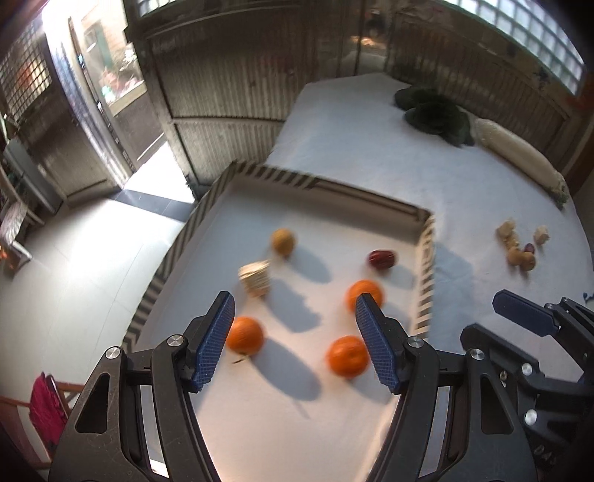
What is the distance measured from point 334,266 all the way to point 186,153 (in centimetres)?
105.3

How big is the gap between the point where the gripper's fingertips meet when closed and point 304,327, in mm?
64

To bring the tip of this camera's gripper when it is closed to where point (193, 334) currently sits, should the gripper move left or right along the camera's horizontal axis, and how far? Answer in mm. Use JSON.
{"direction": "left", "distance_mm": 40}

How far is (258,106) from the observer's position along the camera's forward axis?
2.194 ft

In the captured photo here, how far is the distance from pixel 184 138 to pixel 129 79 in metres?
1.111

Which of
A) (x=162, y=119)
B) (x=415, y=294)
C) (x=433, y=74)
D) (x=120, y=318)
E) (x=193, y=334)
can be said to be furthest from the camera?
(x=120, y=318)

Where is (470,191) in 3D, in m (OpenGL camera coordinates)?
(0.264, 0.075, -0.262)

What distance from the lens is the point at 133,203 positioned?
1.309 metres

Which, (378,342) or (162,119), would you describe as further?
(162,119)

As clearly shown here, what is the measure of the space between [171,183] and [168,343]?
1602mm

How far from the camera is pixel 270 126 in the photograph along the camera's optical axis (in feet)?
2.404

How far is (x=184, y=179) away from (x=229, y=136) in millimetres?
491

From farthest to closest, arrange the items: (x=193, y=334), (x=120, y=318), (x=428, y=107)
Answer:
1. (x=120, y=318)
2. (x=428, y=107)
3. (x=193, y=334)

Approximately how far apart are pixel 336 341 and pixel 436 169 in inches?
11.24

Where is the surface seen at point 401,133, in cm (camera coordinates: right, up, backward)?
(18.4, 18.6, -32.8)

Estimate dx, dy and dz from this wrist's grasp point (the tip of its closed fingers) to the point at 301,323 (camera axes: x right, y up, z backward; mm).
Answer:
(6, -34, -54)

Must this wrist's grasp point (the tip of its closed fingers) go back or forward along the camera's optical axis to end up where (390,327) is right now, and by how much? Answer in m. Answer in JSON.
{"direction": "back", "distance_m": 0.046}

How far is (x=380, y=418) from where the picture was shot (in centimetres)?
13.7

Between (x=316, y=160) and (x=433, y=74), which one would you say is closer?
(x=316, y=160)

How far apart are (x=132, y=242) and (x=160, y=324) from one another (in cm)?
129.0

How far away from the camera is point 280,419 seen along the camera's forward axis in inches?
5.58

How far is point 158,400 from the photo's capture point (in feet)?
0.147

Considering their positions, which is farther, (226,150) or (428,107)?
(226,150)

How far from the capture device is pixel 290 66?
20.25 inches

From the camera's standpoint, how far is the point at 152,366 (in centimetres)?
5.8

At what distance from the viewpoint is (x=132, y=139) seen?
1.328 m

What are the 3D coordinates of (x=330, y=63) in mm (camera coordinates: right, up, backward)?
(98, 484, -473)
